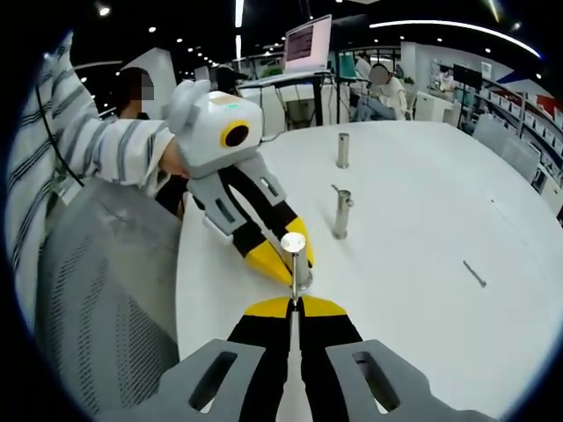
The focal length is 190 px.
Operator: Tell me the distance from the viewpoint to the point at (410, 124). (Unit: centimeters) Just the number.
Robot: 55.8
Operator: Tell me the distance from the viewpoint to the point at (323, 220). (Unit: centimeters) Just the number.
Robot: 24.3
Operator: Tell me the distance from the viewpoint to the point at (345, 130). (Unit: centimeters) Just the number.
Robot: 49.2
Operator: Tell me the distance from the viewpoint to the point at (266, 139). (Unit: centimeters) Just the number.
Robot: 47.9
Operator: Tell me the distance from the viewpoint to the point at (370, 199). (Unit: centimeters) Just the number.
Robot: 26.4
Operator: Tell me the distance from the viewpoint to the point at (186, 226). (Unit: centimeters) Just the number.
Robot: 26.3
